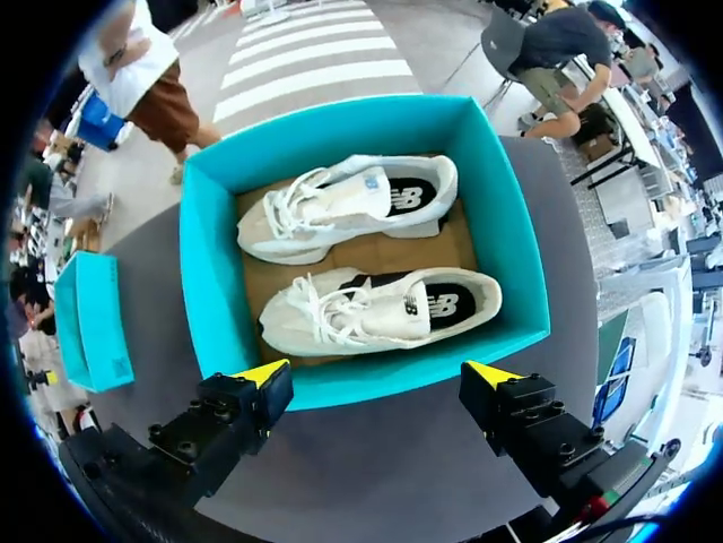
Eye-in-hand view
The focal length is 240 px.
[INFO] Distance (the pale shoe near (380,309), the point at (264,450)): 0.35 metres
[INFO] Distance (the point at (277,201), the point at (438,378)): 0.25 metres
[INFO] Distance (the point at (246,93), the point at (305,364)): 1.90 metres
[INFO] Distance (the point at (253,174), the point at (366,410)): 0.39 metres
